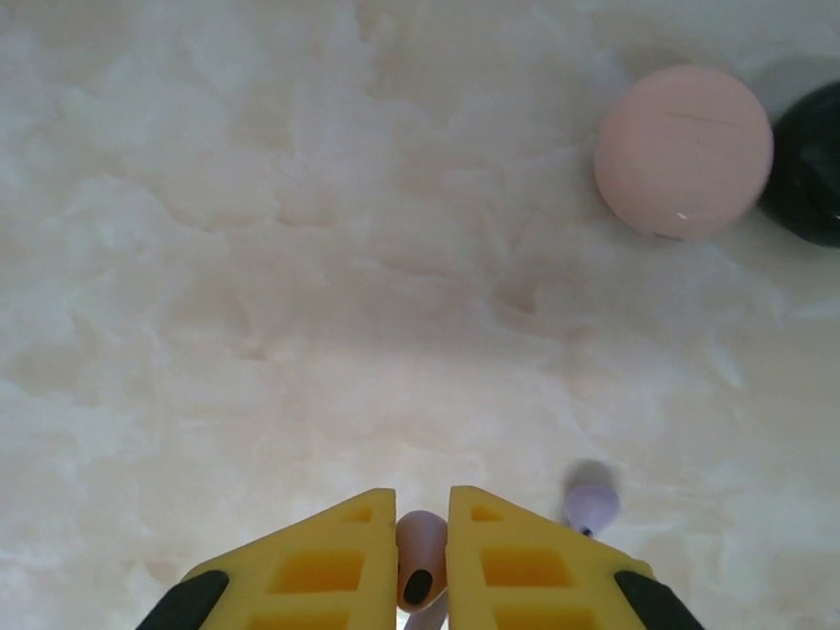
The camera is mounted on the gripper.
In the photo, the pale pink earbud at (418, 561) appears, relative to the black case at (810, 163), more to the left.
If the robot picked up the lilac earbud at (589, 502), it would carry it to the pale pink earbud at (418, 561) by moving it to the left in the frame.
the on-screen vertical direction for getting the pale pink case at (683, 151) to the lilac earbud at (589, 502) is down
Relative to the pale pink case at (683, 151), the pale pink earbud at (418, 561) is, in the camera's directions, 7.4 centimetres left, 8.6 centimetres down and 6.2 centimetres back.
